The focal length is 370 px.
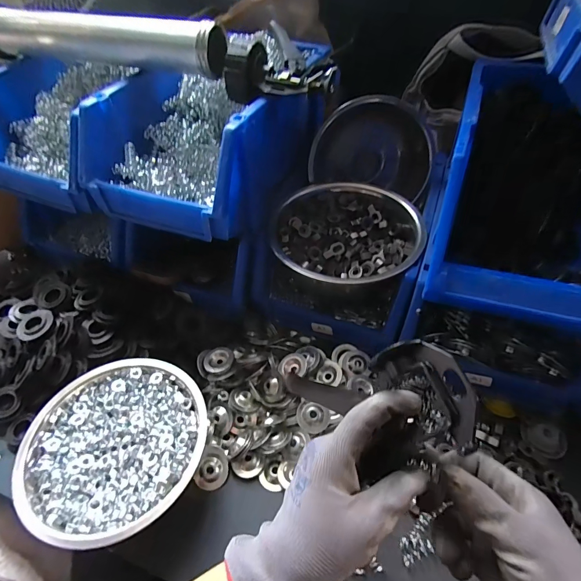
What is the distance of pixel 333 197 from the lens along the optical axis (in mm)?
551

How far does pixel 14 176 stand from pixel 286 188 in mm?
370

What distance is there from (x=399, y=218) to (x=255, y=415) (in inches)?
13.74

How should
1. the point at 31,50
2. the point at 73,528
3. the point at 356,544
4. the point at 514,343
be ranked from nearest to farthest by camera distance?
the point at 356,544 < the point at 73,528 < the point at 514,343 < the point at 31,50

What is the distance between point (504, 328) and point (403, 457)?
24.1 cm

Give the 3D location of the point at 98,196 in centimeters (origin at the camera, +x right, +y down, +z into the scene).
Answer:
(-23.5, -11.5, 45.2)

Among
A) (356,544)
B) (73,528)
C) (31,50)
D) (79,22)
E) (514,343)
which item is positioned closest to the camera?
(356,544)

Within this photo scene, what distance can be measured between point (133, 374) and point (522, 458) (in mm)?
462

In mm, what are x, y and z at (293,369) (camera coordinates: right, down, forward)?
(4, 101, 470)

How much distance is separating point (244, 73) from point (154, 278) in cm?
29.8

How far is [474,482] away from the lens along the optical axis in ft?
0.81

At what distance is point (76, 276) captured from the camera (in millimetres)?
554

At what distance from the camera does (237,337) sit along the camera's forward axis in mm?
535

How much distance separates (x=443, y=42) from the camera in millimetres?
537

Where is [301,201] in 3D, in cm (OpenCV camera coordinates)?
(1.7, -13.0, 53.8)

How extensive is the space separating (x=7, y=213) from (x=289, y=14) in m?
0.58

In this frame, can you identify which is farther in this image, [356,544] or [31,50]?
[31,50]

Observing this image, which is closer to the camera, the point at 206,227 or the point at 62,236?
the point at 206,227

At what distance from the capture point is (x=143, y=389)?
1.421 ft

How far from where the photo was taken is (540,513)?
0.24 m

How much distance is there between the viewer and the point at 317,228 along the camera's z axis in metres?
0.52

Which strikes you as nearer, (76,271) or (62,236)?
(76,271)

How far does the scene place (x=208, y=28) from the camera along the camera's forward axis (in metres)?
0.41
